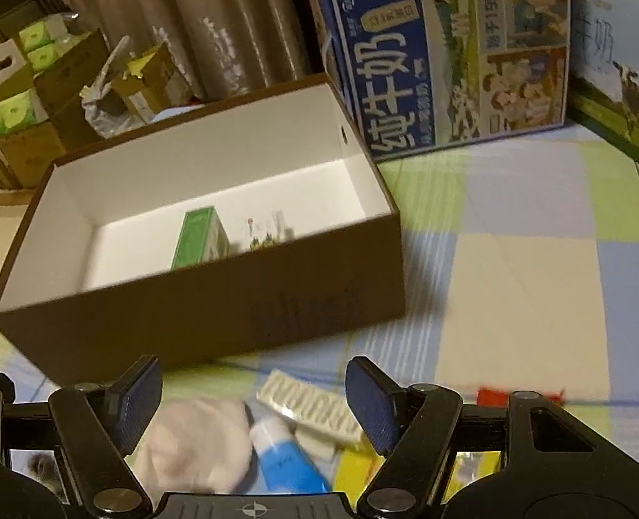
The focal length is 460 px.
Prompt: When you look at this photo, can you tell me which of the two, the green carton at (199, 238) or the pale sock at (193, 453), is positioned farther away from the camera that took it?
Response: the green carton

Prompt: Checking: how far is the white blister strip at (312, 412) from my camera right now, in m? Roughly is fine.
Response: 0.30 metres

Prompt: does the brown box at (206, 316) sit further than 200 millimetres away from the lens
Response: yes

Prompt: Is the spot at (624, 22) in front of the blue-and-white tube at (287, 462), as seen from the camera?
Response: no

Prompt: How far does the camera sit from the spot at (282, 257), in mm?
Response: 315 millimetres

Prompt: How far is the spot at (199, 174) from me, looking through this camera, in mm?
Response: 535 millimetres

